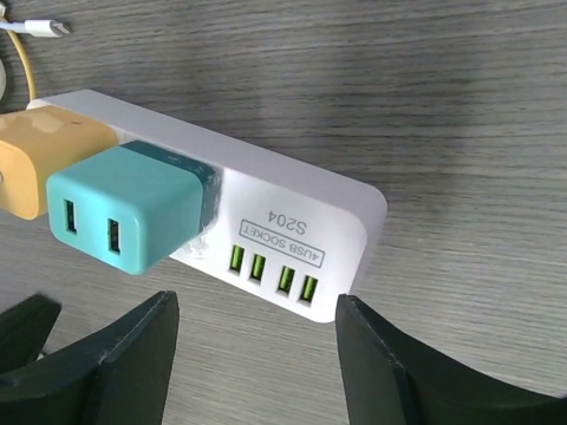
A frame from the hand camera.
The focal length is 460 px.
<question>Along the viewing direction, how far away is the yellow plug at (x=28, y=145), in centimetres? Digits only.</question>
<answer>15.3</answer>
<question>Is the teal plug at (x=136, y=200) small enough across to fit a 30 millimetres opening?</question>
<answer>no</answer>
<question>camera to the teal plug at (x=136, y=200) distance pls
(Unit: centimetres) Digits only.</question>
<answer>13.8</answer>
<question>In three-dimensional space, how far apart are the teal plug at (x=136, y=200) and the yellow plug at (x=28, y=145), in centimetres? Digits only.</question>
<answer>4.7</answer>
